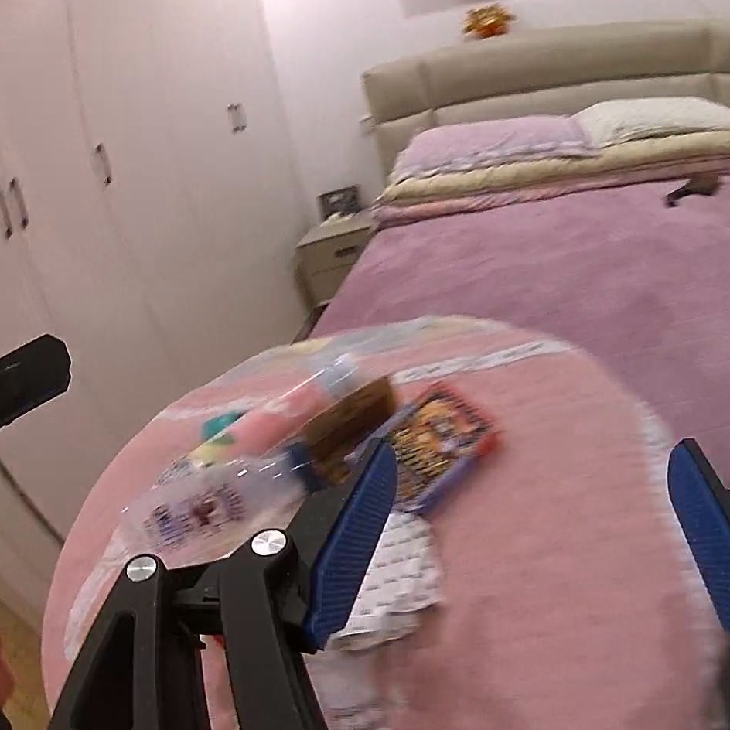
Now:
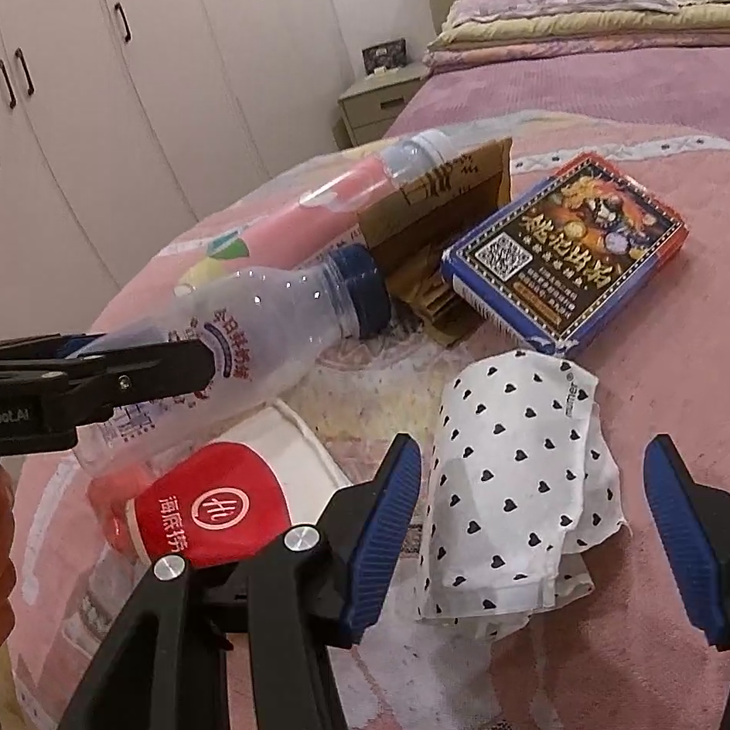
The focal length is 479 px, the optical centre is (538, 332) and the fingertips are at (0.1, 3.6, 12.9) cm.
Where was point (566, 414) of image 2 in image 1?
[411, 545]
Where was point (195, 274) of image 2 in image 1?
[199, 452]
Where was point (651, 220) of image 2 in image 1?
[474, 427]
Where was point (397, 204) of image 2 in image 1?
[325, 419]
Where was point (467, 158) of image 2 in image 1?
[365, 390]
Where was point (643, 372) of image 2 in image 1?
[463, 519]
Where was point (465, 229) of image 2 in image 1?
[364, 434]
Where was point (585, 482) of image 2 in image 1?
[418, 579]
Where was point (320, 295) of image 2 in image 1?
[282, 474]
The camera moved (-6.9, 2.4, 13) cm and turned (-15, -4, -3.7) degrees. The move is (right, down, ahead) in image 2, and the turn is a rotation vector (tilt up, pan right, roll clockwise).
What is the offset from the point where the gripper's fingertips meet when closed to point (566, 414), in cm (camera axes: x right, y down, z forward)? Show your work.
Match in image 1: (411, 545)
Lens distortion: too large to triangulate
Depth by eye ≈ 14.2 cm
Right of the camera = (x − centre x) × depth / focal length = (566 − 538) × 14.2 / 479 = 0.8 cm
Down from the camera = (y − centre y) × depth / focal length = (414 − 332) × 14.2 / 479 = 2.4 cm
Offset = (right, down, depth) − fingertips = (0.8, 2.4, 14.2) − (0.1, 3.6, 12.9) = (0.7, -1.2, 1.3) cm
Would the fingertips close on that exact spot? no
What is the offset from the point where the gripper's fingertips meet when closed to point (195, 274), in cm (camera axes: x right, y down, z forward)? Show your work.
Match in image 1: (199, 452)
Lens distortion: too large to triangulate
Depth by eye ≈ 18.7 cm
Right of the camera ≈ -16.6 cm
Down from the camera ≈ -2.8 cm
Offset = (right, down, depth) − fingertips = (-16.6, -2.8, 18.7) − (0.1, 3.6, 12.9) = (-16.7, -6.4, 5.8) cm
Would the fingertips close on that exact spot? no
